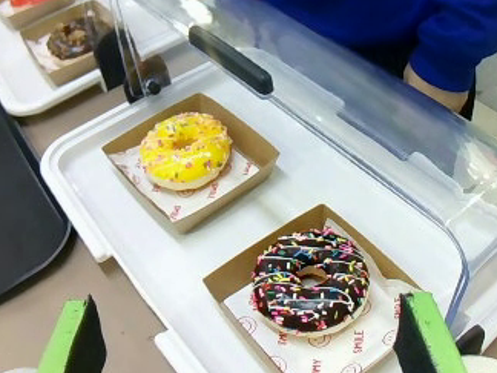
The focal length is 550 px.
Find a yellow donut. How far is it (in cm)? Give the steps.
Position in the image: (186, 148)
Edge pixels: (143, 166), (229, 137)
Size in the image = √((229 − 143)² + (166 − 137)²) = 91 px
Actual size ≈ 9.2 cm
Distance = focal length × actual size / size in the image = 550 × 9.2 / 91 = 55.6 cm
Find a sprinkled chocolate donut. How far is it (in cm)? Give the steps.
Position in the image: (322, 306)
Edge pixels: (253, 281), (368, 281)
Size in the image = 368 − 253 = 115 px
Actual size ≈ 9.1 cm
Distance = focal length × actual size / size in the image = 550 × 9.1 / 115 = 43.5 cm
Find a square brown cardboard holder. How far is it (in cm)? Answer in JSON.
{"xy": [255, 148], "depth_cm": 56.1}
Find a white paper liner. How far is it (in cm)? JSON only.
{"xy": [319, 366], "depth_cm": 40.4}
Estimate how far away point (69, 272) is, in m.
0.489
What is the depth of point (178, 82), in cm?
66.0
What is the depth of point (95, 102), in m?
0.676
